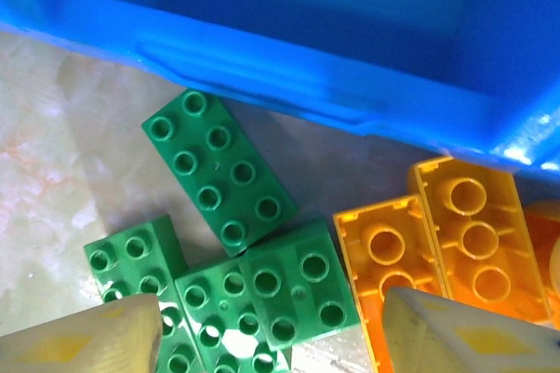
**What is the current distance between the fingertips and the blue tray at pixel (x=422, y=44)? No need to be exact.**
The straight-line distance between the gripper tips and the blue tray at pixel (x=422, y=44) is 5 in.

